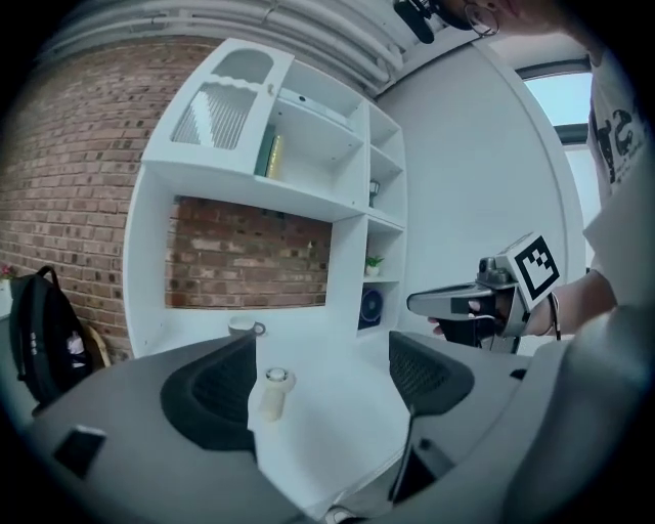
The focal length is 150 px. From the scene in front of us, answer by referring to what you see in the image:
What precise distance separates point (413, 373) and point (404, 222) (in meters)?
0.807

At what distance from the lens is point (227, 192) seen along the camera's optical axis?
17.83 inches

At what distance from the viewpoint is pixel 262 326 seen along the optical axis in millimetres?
535

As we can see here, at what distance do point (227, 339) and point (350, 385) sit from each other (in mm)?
434

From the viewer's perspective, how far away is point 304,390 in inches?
12.74

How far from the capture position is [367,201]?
0.592 metres

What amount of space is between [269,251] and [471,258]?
40.24 inches

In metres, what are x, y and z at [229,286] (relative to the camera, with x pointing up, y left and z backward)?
(-0.114, 0.434, -0.622)

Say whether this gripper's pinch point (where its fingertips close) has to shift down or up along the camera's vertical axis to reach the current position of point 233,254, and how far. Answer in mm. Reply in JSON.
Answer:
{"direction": "up", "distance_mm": 81}

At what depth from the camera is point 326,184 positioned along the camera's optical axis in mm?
777

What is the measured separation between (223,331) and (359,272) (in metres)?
0.598

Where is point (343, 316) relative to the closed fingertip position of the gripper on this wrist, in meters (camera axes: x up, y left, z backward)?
(-0.195, -0.064, -0.548)

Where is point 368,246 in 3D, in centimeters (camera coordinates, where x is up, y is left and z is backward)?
(8.8, -25.6, -92.4)

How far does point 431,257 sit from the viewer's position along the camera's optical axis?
80.5 cm

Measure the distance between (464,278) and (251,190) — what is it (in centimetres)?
103.3

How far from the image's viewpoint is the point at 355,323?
1.944 feet

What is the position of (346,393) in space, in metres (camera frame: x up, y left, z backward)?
(-0.342, -0.050, -0.324)

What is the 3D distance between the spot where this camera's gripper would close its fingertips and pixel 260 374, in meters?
0.418

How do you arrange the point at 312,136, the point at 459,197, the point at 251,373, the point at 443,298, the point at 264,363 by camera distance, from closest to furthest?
the point at 251,373, the point at 443,298, the point at 264,363, the point at 312,136, the point at 459,197

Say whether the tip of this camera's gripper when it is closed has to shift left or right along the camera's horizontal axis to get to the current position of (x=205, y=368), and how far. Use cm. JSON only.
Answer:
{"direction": "left", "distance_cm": 5.2}

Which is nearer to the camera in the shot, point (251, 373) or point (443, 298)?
point (251, 373)

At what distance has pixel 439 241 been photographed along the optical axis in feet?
2.524

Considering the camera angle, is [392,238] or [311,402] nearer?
[311,402]

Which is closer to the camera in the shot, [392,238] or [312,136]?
[312,136]

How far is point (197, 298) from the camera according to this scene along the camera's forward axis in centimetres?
54.6

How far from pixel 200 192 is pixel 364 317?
0.838m

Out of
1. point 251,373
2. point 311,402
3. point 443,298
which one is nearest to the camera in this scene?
point 251,373
